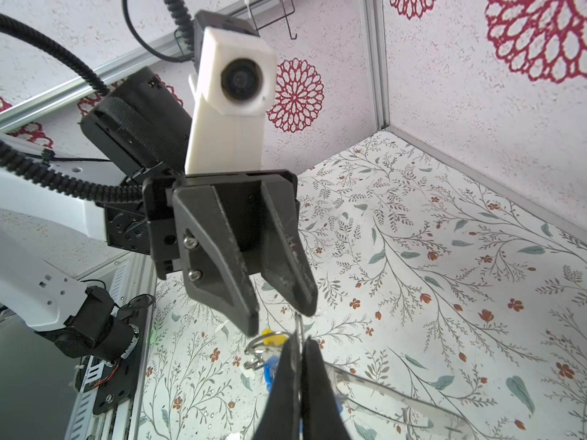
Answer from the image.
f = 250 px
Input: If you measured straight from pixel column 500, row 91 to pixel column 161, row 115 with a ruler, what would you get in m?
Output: 0.514 meters
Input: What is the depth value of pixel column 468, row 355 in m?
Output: 0.306 meters
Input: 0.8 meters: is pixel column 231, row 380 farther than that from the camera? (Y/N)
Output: N
